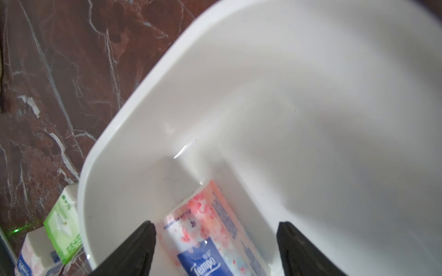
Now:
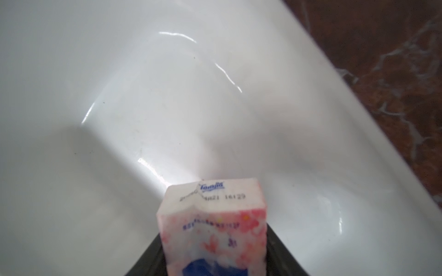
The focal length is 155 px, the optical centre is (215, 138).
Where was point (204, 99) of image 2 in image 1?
[297, 154]
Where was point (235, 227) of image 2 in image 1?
moved
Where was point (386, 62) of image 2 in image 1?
out of view
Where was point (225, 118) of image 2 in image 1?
[320, 179]
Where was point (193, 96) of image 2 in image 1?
[284, 149]
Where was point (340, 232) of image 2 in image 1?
out of view
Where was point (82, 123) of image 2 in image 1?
[175, 155]
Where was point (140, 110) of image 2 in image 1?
[227, 153]
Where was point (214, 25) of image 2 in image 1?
[323, 80]
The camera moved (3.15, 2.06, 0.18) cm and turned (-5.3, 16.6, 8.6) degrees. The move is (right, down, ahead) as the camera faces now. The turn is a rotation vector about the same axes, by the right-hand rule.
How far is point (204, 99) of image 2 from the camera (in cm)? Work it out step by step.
Same point in image 1: (297, 154)
Lens distortion: small
Without the rotation = (297, 154) rotated by (5.3, -16.6, -8.6) degrees = (246, 131)
Shift in x = 246 − 204 = 42 px
Pixels from centre = 246 − 215 = 31 px
Depth = (focal length × move right − pixels from centre × move ahead) ÷ shift = (155 × 3.15 − 31 × 0.18) ÷ 42 = (488.25 − 5.58) ÷ 42 = 482.67 ÷ 42 = 11.5 cm
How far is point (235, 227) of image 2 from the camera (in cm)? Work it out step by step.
Same point in image 1: it moved, so can't triangulate
Depth ≈ 6.7 cm
